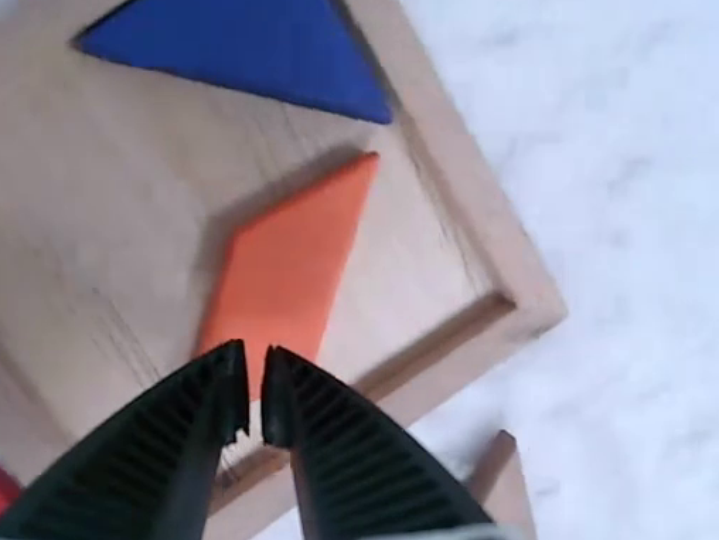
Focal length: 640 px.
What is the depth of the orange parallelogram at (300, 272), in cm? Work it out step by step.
Actual span: about 2.7 cm
Edges: (227, 249), (340, 285)
Span in pixels = sqrt((340 - 227)^2 + (285 - 249)^2) = 119 px
Depth = focal length * actual span / span in pixels = 640 * 2.7 / 119 = 14.5 cm
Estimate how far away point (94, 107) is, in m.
0.133
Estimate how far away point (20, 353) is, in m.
0.140
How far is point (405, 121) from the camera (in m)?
0.139
